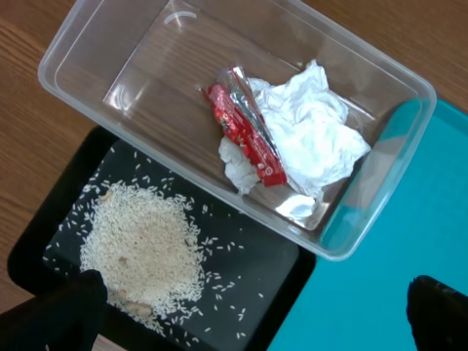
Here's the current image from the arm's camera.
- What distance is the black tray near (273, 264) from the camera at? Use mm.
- 363 millimetres.
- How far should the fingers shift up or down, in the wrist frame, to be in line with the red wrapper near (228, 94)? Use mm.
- 5 millimetres up.
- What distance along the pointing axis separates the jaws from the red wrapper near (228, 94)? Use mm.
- 257 millimetres.
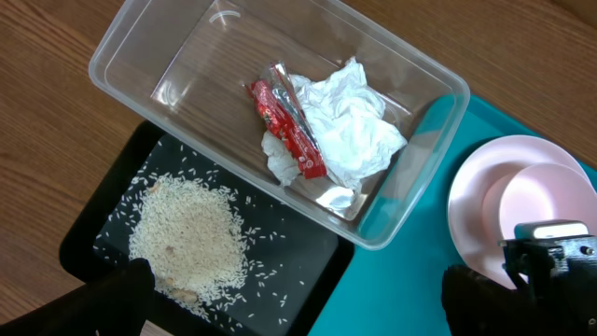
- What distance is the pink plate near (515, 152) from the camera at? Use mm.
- 374 millimetres.
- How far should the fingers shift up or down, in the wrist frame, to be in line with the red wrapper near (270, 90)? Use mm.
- 6 millimetres up.
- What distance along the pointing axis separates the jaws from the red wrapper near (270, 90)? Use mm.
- 256 millimetres.
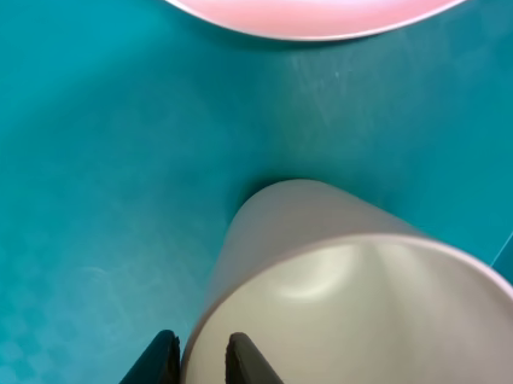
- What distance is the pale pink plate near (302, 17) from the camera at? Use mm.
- 126 millimetres.
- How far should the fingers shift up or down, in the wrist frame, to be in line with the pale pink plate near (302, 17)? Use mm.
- 75 millimetres up.
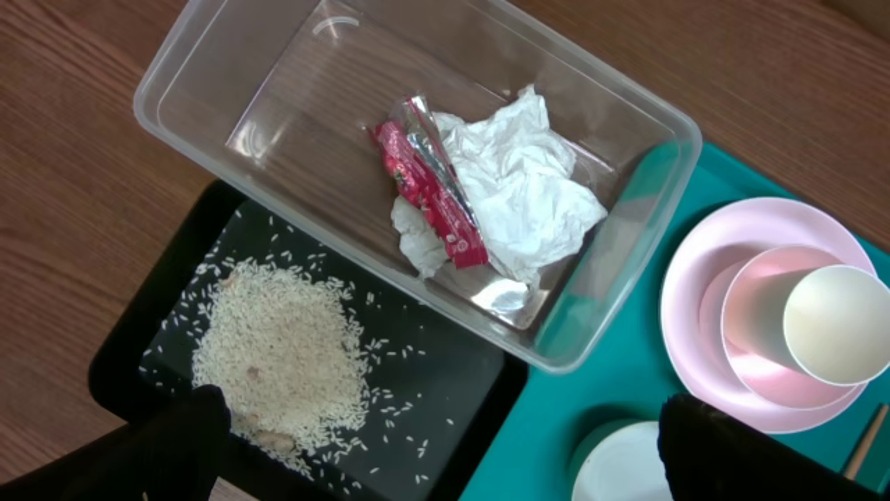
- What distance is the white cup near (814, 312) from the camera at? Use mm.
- 285 millimetres.
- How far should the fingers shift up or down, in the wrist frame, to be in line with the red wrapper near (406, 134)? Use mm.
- 6 millimetres up.
